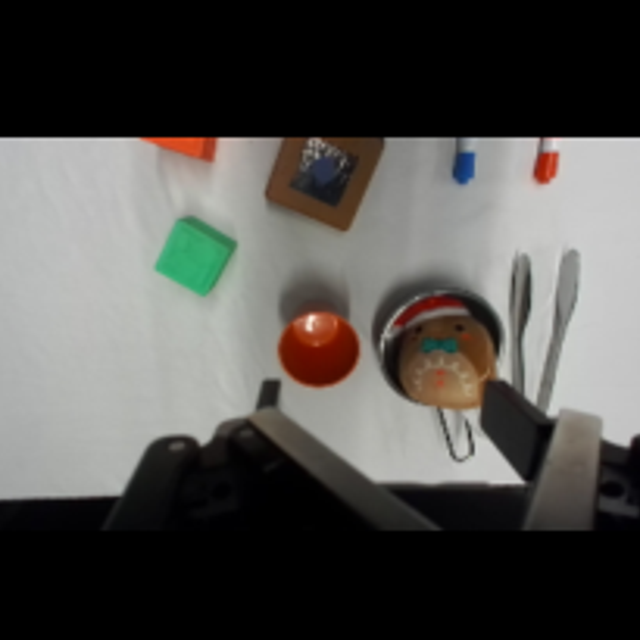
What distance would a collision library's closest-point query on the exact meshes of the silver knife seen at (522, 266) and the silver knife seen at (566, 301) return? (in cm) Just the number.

2.4

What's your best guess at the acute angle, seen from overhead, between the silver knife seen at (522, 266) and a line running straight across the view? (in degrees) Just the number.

83

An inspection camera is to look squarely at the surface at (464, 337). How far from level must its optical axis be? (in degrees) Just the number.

46

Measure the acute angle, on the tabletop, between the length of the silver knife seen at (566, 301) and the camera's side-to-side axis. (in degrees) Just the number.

89

